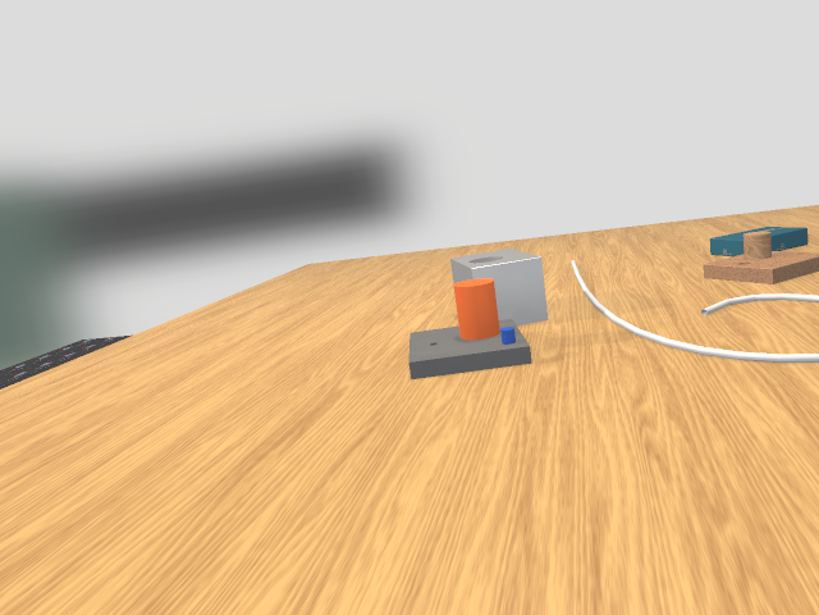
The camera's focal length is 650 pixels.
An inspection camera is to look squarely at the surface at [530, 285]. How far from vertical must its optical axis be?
90 deg
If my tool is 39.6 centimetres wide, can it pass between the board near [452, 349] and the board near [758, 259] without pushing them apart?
no
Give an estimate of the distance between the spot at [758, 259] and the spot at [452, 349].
32.3 centimetres
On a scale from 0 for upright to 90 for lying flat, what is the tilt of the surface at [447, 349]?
90 deg
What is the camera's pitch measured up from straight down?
79 deg
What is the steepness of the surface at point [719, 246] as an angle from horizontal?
89 deg
